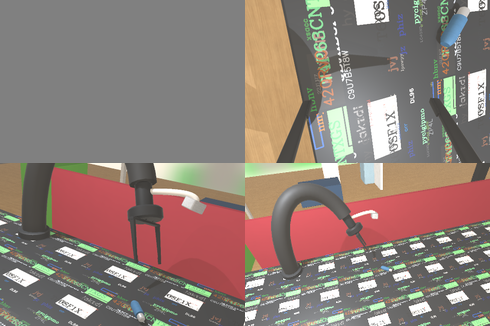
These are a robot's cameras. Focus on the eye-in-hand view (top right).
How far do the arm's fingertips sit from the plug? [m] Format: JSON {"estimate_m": 0.139}
